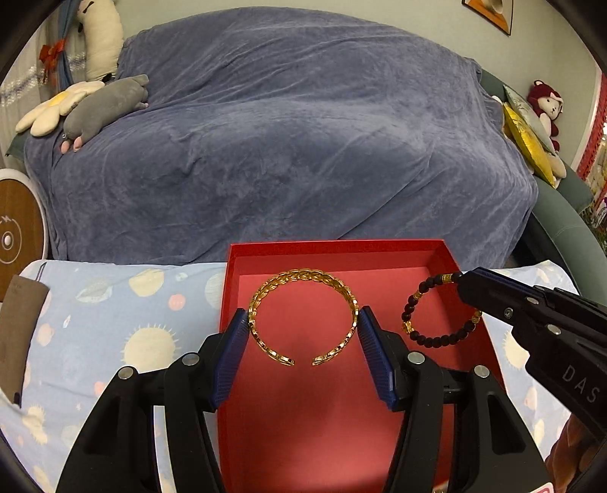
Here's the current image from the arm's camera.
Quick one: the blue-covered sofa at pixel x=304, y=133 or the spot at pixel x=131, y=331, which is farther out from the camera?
The blue-covered sofa at pixel x=304, y=133.
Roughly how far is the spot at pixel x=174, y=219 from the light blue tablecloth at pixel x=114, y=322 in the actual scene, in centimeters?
About 52.9 centimetres.
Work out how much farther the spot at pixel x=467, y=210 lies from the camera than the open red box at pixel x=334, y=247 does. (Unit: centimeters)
About 43.5 centimetres.
